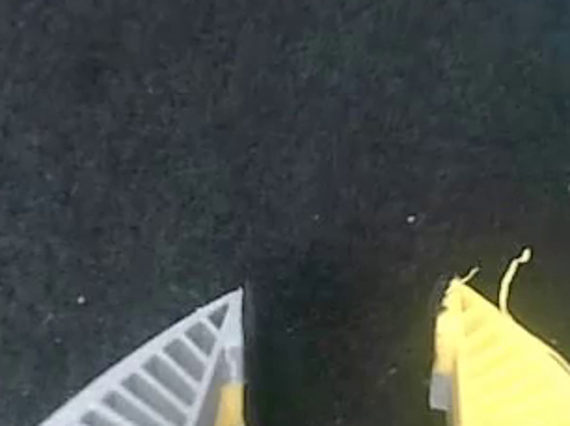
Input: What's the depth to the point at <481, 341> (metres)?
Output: 0.118 metres
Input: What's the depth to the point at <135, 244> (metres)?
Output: 0.145 metres
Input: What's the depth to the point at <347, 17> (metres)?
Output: 0.145 metres
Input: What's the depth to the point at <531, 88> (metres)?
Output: 0.147 metres
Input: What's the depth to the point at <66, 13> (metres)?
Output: 0.143 metres
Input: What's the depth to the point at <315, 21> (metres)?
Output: 0.145 metres
